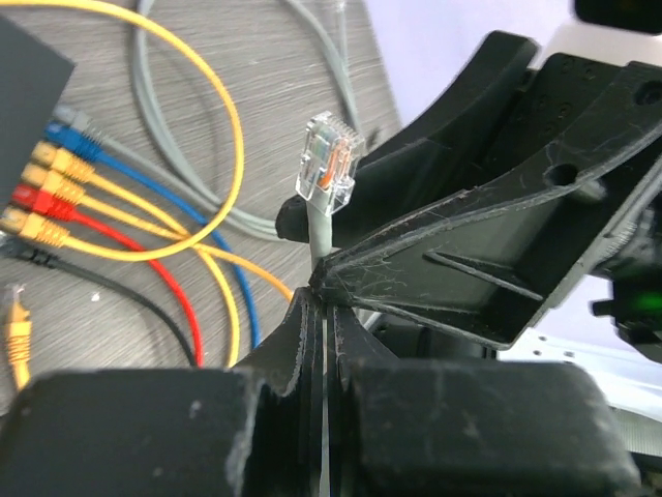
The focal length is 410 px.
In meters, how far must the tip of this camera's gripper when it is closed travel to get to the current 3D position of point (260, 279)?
0.237

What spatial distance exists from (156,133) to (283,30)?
219mm

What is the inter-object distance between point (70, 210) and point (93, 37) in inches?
5.07

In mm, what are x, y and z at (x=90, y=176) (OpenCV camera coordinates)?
(-154, -47, 257)

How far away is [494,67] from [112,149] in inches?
9.73

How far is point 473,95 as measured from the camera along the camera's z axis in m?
0.156

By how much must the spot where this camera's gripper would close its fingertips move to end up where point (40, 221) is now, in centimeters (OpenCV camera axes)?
(-16.2, -3.5, 7.9)

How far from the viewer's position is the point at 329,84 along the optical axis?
497 millimetres

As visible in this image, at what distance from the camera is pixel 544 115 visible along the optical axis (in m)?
0.153

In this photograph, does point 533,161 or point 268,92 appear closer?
point 533,161

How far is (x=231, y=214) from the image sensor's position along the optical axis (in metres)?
0.348

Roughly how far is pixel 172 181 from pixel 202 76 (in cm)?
11.0

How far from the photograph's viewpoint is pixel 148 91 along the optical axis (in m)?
0.298

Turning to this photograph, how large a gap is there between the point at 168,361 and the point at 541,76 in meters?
0.289

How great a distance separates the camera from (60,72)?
9.37 inches

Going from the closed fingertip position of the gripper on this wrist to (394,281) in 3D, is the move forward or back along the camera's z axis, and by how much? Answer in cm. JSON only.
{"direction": "back", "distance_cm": 2.0}

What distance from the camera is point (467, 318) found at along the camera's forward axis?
0.150 meters

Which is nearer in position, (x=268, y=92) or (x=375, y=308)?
(x=375, y=308)

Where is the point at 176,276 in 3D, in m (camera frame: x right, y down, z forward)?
(-0.119, 0.020, 0.310)

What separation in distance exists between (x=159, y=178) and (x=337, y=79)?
0.970 ft

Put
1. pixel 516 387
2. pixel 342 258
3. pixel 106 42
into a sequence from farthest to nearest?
pixel 106 42, pixel 342 258, pixel 516 387

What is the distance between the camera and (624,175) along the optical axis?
124 millimetres

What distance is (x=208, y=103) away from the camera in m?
0.351

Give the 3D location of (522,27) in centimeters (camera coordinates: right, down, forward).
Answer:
(25.8, -30.2, 54.4)

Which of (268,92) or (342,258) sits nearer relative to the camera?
(342,258)

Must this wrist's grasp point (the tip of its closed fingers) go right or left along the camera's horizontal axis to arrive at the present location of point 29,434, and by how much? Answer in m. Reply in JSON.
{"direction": "left", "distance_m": 0.020}

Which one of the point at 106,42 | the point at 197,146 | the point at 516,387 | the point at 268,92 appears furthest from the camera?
the point at 268,92
